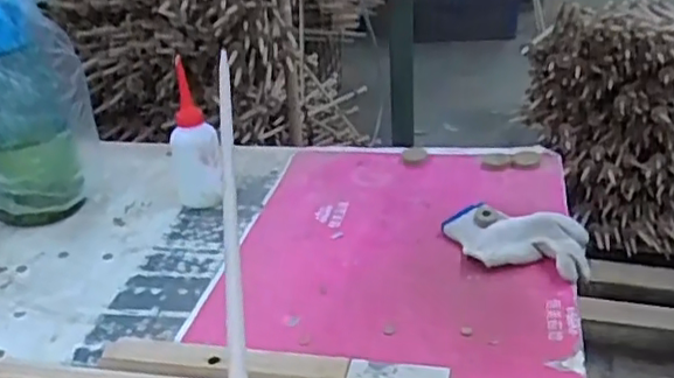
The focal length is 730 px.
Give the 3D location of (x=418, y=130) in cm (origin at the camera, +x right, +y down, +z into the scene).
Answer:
(28.3, -20.4, 249.5)

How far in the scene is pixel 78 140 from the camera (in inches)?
36.18

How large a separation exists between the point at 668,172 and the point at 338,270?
111.5 cm

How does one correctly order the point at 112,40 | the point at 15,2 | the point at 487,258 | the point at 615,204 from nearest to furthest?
1. the point at 487,258
2. the point at 15,2
3. the point at 112,40
4. the point at 615,204

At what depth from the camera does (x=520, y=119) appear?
5.592 ft

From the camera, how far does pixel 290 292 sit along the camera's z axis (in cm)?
70.3

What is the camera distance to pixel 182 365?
601 millimetres

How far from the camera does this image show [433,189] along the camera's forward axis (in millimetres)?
862

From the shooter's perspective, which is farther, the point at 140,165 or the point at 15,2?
the point at 140,165

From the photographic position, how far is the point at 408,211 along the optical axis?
0.824 metres

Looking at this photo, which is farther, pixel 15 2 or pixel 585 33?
pixel 585 33

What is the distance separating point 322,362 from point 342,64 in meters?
2.125

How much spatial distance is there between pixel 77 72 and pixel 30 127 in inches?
3.17

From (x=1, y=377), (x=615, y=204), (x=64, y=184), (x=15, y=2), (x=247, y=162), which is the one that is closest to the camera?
(x=1, y=377)

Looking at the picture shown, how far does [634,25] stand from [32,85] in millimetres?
1156

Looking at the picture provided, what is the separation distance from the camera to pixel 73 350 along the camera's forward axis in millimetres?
658

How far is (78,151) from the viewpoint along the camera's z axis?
909 millimetres

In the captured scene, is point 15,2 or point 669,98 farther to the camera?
point 669,98

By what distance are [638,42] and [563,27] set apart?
6.01 inches

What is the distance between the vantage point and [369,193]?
88.4 centimetres

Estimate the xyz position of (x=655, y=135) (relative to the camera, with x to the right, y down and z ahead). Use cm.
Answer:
(71.0, -11.8, 159.0)

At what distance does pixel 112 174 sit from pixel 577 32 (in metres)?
0.996

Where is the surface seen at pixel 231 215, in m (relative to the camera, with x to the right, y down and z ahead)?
(-0.073, 0.018, 0.510)
